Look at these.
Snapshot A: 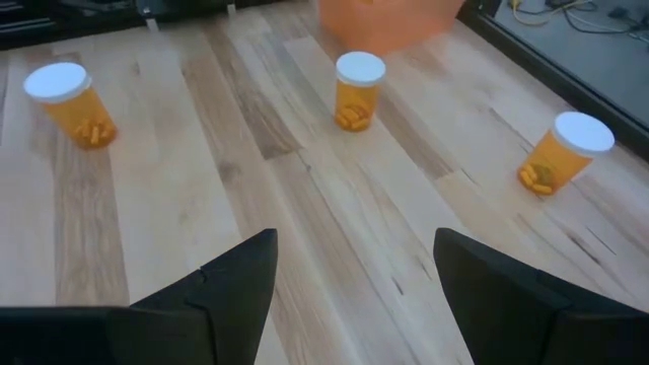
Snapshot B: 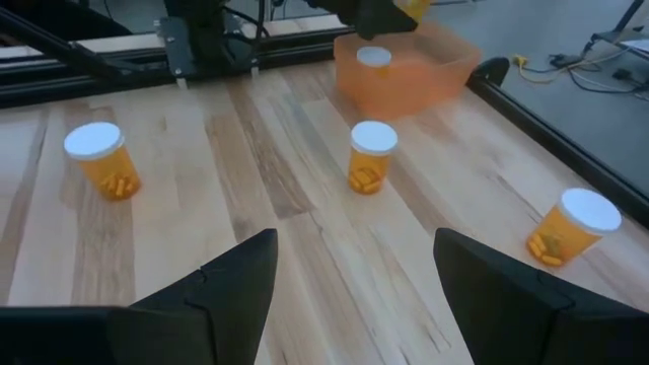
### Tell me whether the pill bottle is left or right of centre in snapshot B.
Left

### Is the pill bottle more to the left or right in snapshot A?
Left

